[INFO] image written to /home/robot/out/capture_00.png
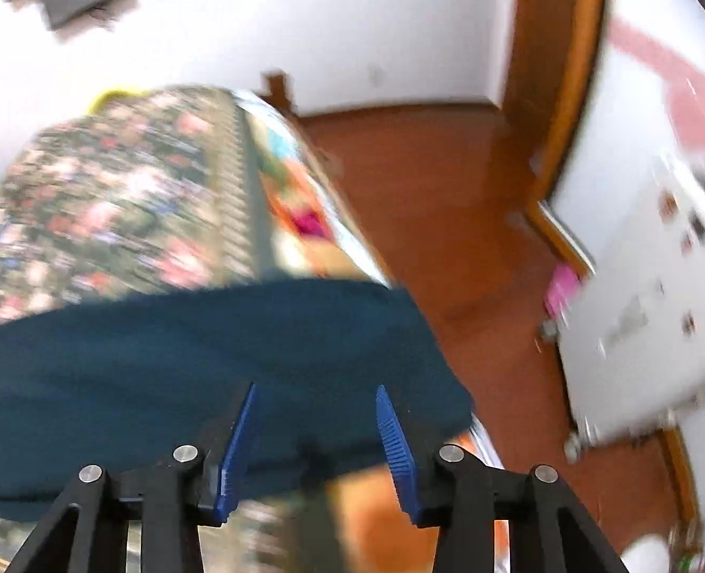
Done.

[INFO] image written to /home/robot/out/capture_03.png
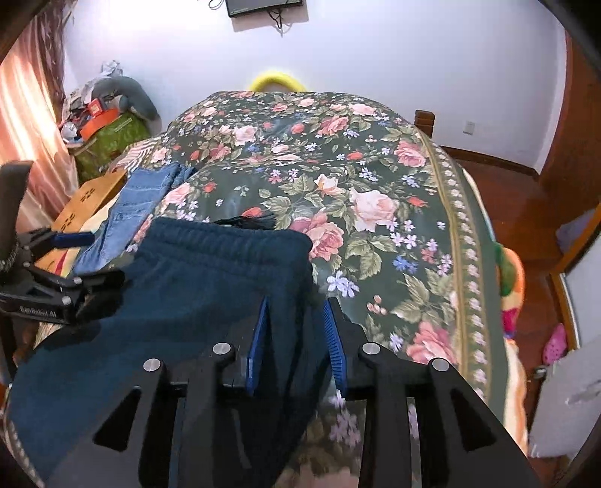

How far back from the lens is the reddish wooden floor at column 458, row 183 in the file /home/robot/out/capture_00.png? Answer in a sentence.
That's 49.3 inches.

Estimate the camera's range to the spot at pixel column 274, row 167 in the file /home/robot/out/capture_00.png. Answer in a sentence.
It's roughly 14.2 inches from the lens.

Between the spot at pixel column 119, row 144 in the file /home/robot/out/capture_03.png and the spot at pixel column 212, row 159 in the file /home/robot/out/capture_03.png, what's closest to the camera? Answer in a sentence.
That would be the spot at pixel column 212, row 159 in the file /home/robot/out/capture_03.png.

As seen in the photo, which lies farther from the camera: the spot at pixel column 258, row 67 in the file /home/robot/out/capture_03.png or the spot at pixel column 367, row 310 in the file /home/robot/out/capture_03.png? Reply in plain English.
Probably the spot at pixel column 258, row 67 in the file /home/robot/out/capture_03.png.

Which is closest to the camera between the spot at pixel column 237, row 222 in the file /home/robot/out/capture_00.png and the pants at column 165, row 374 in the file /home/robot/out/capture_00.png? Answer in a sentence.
The pants at column 165, row 374 in the file /home/robot/out/capture_00.png is closest.

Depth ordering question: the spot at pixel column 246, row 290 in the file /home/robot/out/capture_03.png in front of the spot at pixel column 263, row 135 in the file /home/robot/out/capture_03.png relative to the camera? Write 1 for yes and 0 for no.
1

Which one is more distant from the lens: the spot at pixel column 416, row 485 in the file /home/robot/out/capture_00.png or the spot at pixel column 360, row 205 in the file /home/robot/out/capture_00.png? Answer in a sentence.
The spot at pixel column 360, row 205 in the file /home/robot/out/capture_00.png is farther.

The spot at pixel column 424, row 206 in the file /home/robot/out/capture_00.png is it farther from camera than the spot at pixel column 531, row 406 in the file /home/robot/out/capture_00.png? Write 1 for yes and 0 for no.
1

